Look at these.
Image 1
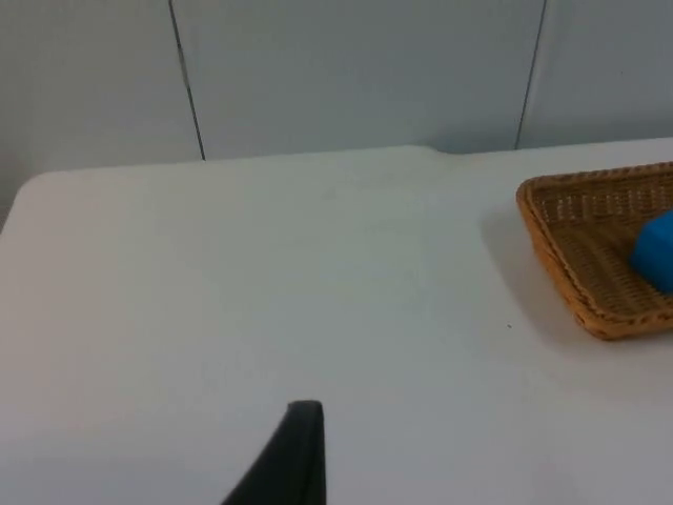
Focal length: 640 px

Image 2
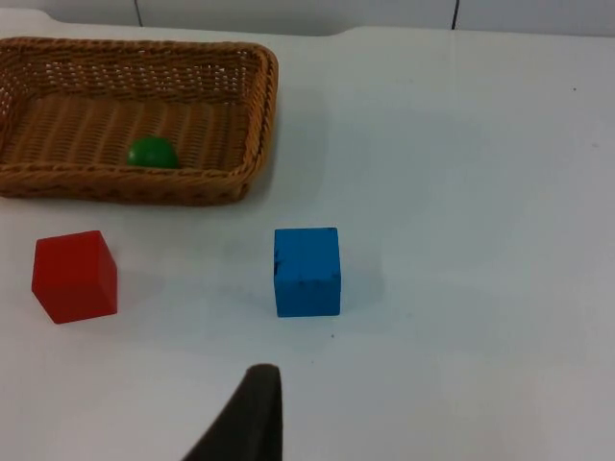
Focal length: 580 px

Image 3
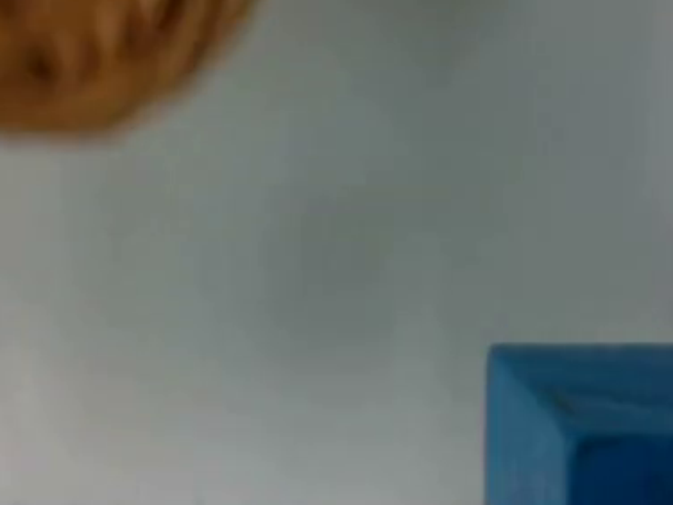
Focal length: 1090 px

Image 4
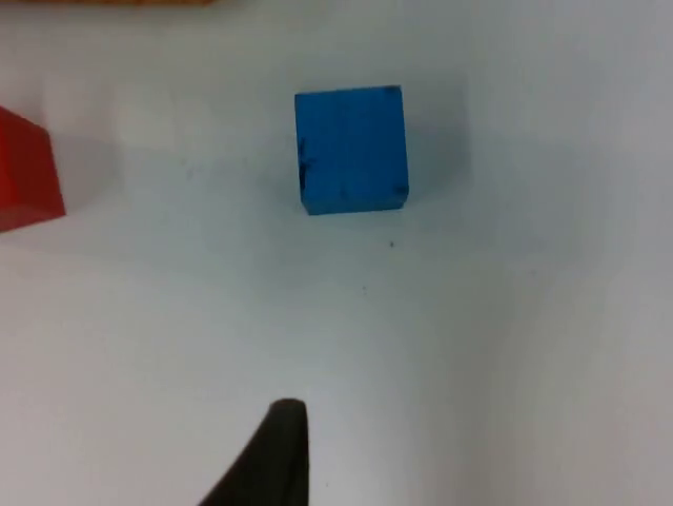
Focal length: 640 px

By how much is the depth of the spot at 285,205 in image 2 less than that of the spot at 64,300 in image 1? 9.7 centimeters
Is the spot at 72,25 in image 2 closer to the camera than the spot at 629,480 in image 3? no
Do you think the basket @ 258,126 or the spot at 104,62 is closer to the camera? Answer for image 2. the basket @ 258,126
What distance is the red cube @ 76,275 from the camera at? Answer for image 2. about 42.5 centimeters
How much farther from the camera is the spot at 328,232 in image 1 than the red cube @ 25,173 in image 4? 39.4 centimeters
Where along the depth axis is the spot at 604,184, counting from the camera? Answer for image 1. about 64.9 centimeters
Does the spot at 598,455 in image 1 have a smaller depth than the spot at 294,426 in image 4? no
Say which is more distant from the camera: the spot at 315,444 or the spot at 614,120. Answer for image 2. the spot at 614,120
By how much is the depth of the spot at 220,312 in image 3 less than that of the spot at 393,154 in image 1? 59.4 centimeters
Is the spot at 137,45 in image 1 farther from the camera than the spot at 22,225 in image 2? yes
